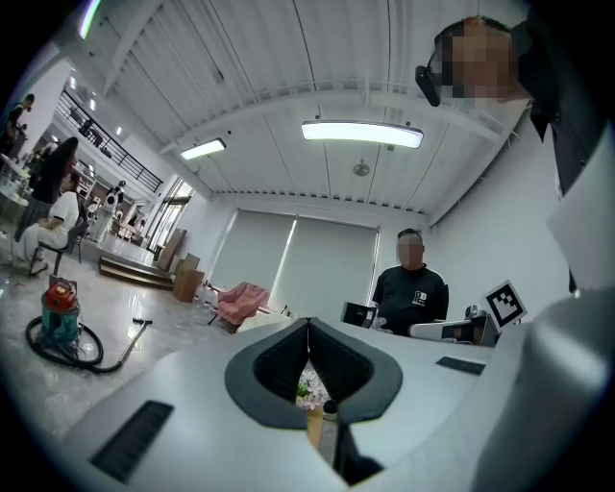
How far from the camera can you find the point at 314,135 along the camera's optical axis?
1.294 m

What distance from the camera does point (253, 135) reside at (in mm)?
1769

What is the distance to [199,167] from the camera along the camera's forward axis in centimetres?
270.6

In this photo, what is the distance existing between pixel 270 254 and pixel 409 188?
285.3cm

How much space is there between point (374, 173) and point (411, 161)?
56.4 centimetres

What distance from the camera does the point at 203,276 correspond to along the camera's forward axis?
281.8 cm

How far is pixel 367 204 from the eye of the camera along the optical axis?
2.635 meters

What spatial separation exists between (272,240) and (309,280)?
1.196m

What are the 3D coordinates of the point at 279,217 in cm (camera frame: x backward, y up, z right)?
(-330.6, 69.0, -60.8)

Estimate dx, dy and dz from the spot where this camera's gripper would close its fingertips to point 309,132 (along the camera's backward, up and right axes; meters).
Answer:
(-1.154, 1.241, 0.040)

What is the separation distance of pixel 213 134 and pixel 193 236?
2.772m

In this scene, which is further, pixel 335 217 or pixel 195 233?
pixel 195 233

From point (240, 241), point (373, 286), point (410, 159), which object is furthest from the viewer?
point (240, 241)

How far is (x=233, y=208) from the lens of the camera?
11.552 feet

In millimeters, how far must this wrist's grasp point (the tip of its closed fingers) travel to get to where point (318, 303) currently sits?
2566

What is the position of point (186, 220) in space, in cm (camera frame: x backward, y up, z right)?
(-373.8, 83.2, -366.8)

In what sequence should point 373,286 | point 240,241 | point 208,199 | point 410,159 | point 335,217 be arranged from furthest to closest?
point 208,199 > point 240,241 > point 335,217 > point 373,286 > point 410,159

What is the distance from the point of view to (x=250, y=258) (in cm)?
307.7

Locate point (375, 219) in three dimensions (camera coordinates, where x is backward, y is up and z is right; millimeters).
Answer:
(-2652, 543, 1367)

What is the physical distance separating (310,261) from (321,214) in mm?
1023

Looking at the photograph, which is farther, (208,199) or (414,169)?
(208,199)

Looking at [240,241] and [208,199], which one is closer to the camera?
[240,241]

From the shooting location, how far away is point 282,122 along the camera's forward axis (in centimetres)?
151.5

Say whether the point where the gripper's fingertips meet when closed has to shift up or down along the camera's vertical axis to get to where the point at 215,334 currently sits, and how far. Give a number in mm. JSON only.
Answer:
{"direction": "down", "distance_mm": 1245}

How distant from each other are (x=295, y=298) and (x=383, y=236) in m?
2.024

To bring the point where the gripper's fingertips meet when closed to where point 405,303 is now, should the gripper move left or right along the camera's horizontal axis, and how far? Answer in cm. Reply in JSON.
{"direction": "right", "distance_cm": 63.5}

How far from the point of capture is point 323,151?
1.830m
